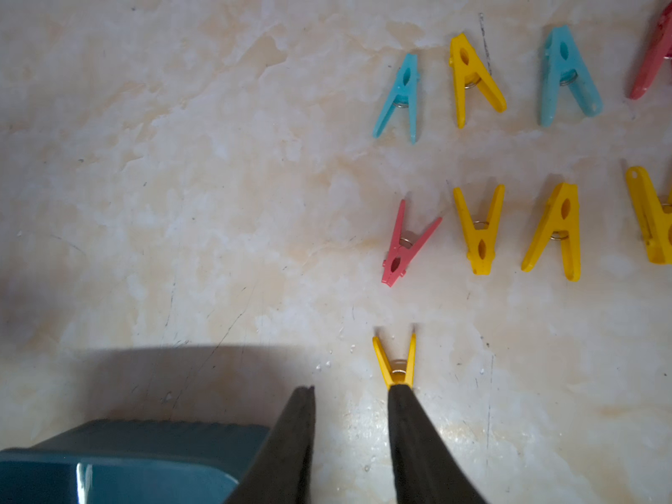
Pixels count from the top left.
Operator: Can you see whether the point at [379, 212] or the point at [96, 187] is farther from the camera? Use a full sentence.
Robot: Of the point at [379, 212] and the point at [96, 187], the one with the larger depth is the point at [96, 187].
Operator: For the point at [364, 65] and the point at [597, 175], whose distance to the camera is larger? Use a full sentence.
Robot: Comparing the point at [597, 175] and the point at [364, 65], the more distant object is the point at [364, 65].
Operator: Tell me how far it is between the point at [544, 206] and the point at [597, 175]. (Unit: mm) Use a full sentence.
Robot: distance from the point at [544, 206] to the point at [597, 175] is roughly 36 mm
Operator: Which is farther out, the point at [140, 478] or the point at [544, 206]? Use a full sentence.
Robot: Comparing the point at [544, 206] and the point at [140, 478], the more distant object is the point at [140, 478].
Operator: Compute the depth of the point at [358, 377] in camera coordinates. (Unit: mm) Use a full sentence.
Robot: The distance from the camera to the point at [358, 377] is 209 mm.
